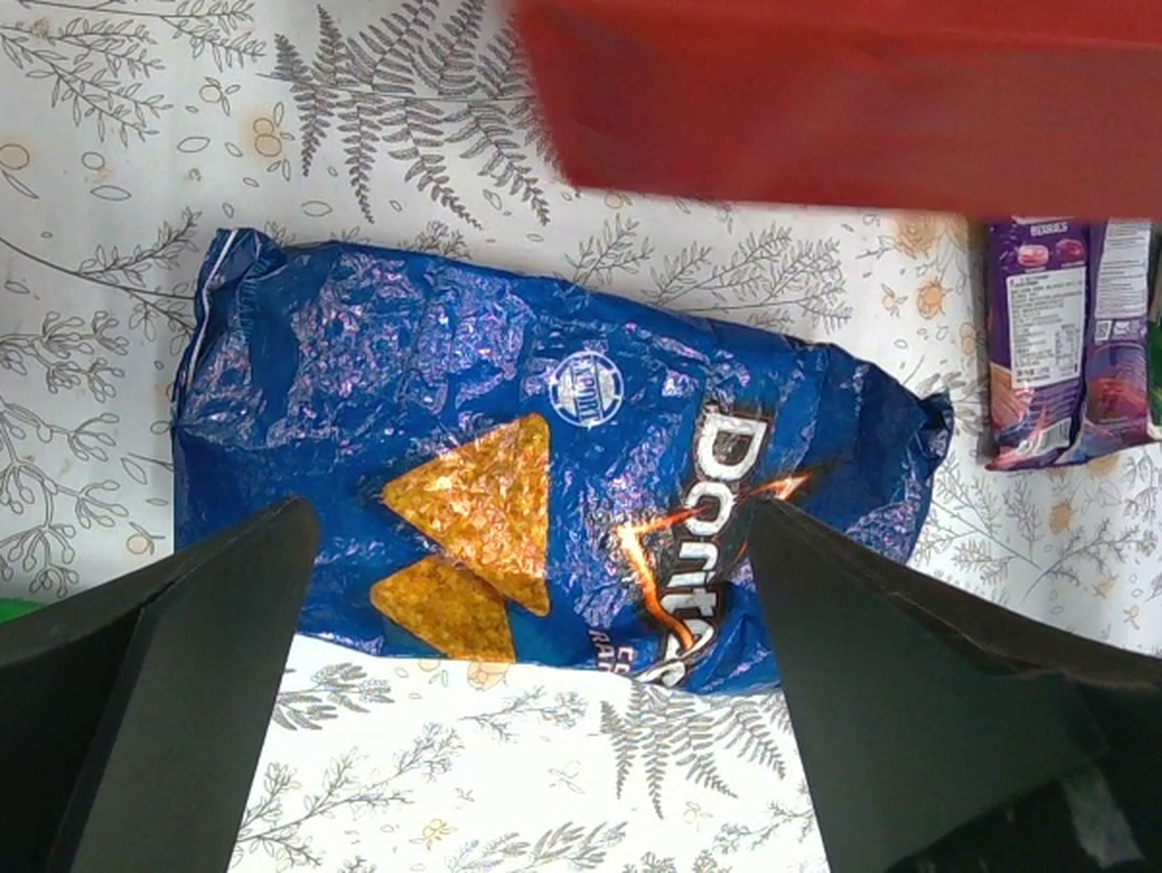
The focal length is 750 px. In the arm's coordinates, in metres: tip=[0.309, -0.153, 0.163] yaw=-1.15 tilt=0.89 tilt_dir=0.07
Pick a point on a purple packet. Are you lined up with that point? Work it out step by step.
Purple packet: at (1035, 255)
Going straight down, the gripper lands at: (392, 451)
Gap right in the image ≈ 0.337 m
Gap up in the image ≈ 0.091 m
Image right, in the arm's axes = (cos(yaw), sin(yaw)) = (cos(-1.15), sin(-1.15)) = (0.408, -0.913)
Image up, in the arm's axes = (-sin(yaw), cos(yaw)) = (0.913, 0.408)
Move = gap right * image right + gap up * image up = 0.337 * (0.408, -0.913) + 0.091 * (0.913, 0.408) = (0.221, -0.271) m
Target = tip + move = (0.309, -0.153) + (0.221, -0.271) = (0.530, -0.424) m
Distance to move = sqrt(0.221^2 + (-0.271)^2) = 0.350 m
Lined up (within 0.02 m)? 0.350 >= 0.02, so no
